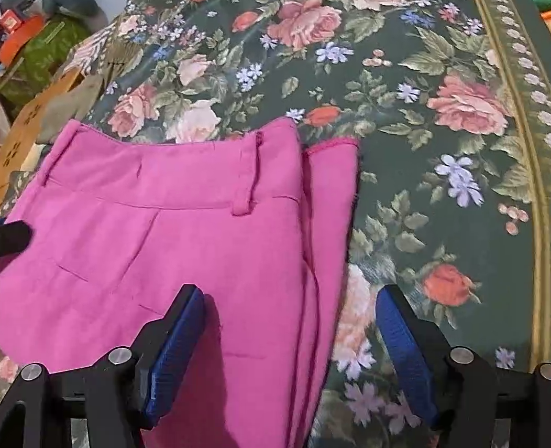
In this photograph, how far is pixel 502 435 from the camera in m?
0.077

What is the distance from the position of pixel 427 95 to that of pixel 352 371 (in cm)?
15.7

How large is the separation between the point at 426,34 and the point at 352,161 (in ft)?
0.448

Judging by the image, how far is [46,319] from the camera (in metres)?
0.133

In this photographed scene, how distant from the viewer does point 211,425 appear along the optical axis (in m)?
0.097

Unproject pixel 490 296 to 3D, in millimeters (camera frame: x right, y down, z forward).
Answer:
(85, 30, 106)

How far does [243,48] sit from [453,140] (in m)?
0.193

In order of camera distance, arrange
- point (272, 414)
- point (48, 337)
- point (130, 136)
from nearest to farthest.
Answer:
1. point (272, 414)
2. point (48, 337)
3. point (130, 136)

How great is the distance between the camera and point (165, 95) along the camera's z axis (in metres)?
0.256

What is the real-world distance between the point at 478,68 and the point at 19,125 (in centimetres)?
103.7

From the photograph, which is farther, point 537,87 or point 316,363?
point 537,87

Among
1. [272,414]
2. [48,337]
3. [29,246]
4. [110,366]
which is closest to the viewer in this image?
[110,366]

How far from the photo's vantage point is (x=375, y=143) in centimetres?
16.2

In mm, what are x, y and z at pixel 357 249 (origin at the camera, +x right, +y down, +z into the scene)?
(34, 11, 132)

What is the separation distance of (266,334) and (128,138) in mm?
213

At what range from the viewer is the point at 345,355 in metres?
0.110

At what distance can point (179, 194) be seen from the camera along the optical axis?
0.168 meters

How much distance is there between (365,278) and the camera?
124 millimetres

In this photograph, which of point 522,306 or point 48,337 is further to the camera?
point 48,337

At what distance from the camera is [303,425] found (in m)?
0.098

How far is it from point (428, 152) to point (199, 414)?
15.5 cm

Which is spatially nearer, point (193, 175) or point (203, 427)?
point (203, 427)

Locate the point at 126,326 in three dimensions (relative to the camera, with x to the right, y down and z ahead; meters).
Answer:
(-0.068, 0.047, 0.131)
